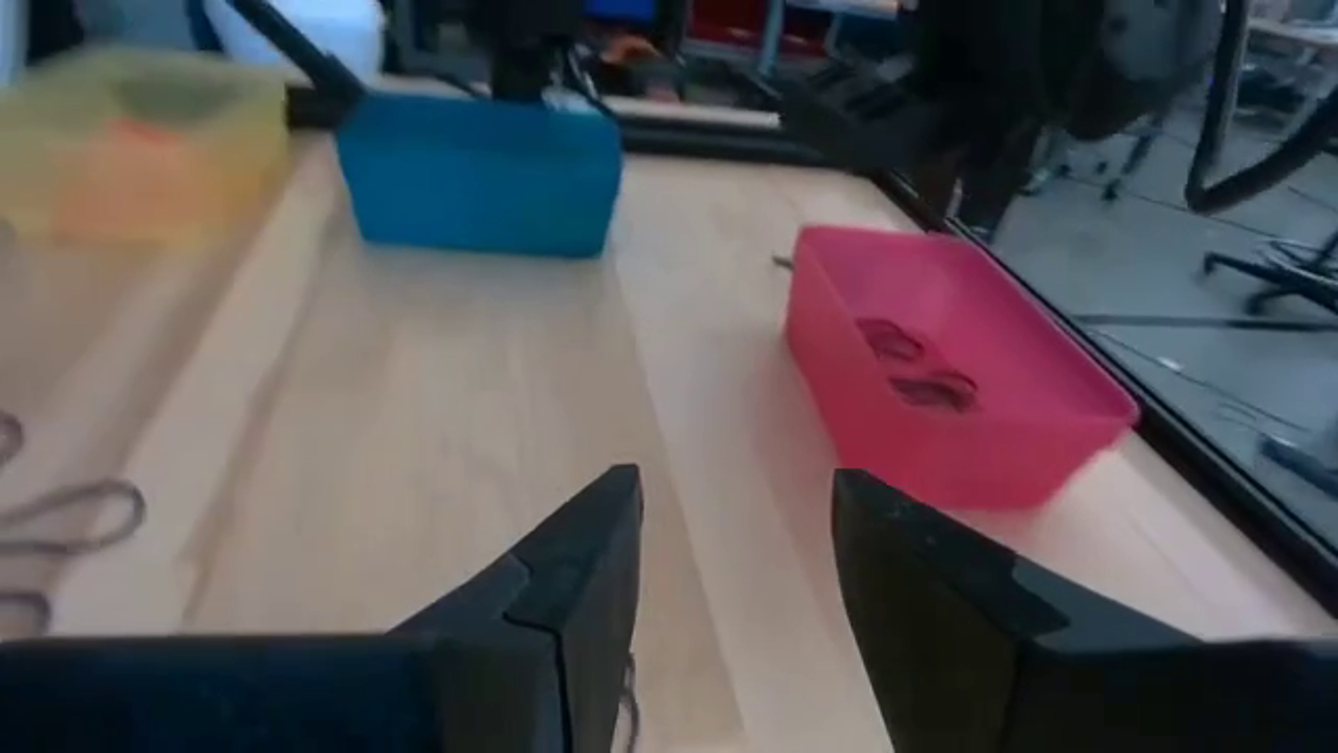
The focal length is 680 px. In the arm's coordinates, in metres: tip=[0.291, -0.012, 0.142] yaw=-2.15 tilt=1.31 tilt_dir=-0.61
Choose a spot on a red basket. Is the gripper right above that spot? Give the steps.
Red basket: pixel (935, 314)
Spot straight below the gripper: below the picture
Offset right in the picture ≈ 0.185 m
Offset up in the picture ≈ 0.327 m
Picture right, in the arm's axes = (cos(yaw), sin(yaw)) = (cos(-2.15), sin(-2.15)) = (-0.547, -0.837)
Picture up, in the arm's axes = (-sin(yaw), cos(yaw)) = (0.837, -0.547)
Move = offset right × picture right + offset up × picture up = 0.185 × (-0.547, -0.837) + 0.327 × (0.837, -0.547) = (0.173, -0.334) m
New position = tip + move = (0.291, -0.012) + (0.173, -0.334) = (0.464, -0.346) m
Length of the move = √(0.173² + (-0.334)²) = 0.376 m
Lined up (within 0.02 m)? 0.376 ≥ 0.02, so no
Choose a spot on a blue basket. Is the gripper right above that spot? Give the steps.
Blue basket: pixel (481, 176)
Spot straight below the gripper: below the picture
Offset right in the picture ≈ -0.126 m
Offset up in the picture ≈ 0.352 m
Picture right, in the arm's axes = (cos(yaw), sin(yaw)) = (cos(-2.15), sin(-2.15)) = (-0.547, -0.837)
Picture up, in the arm's axes = (-sin(yaw), cos(yaw)) = (0.837, -0.547)
Move = offset right × picture right + offset up × picture up = -0.126 × (-0.547, -0.837) + 0.352 × (0.837, -0.547) = (0.364, -0.087) m
New position = tip + move = (0.291, -0.012) + (0.364, -0.087) = (0.655, -0.099) m
Length of the move = √(0.364² + (-0.087)²) = 0.374 m
Lined up (within 0.02 m)? 0.374 ≥ 0.02, so no
